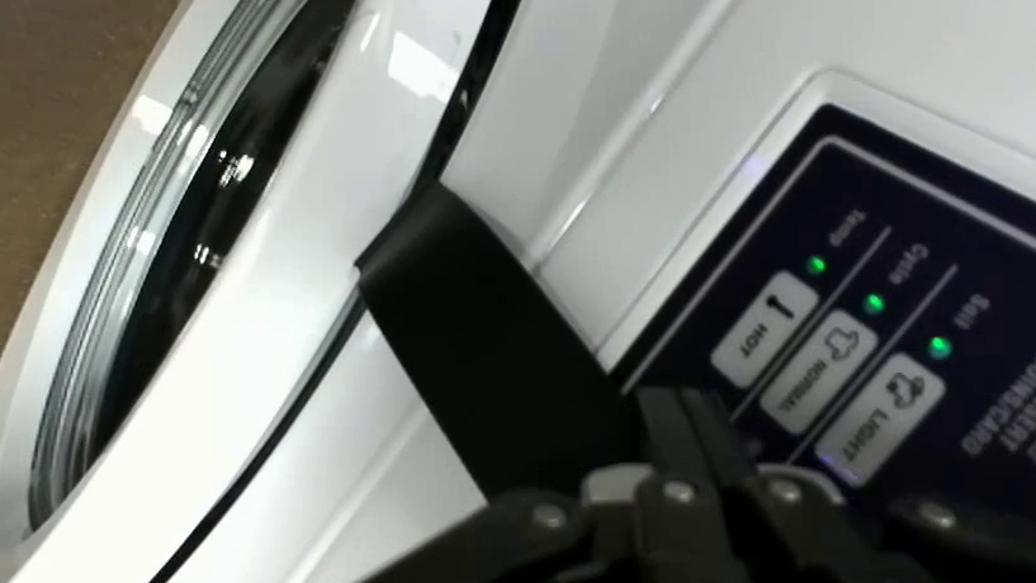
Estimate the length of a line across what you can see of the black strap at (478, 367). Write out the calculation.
Physical size ≈ 3.8 cm
Edges: (428, 407), (554, 307)
Size in the image = sqrt((554 - 428)^2 + (407 - 307)^2) = 161 px
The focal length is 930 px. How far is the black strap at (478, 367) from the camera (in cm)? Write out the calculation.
Distance = focal length * physical size / size in the image = 930 * 3.8 / 161 = 22.0 cm
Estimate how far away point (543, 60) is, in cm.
32.1
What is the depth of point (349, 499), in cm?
26.7
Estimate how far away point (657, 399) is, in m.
0.16
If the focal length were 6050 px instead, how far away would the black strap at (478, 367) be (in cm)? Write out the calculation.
Distance = focal length * physical size / size in the image = 6050 * 3.8 / 161 = 142.8 cm
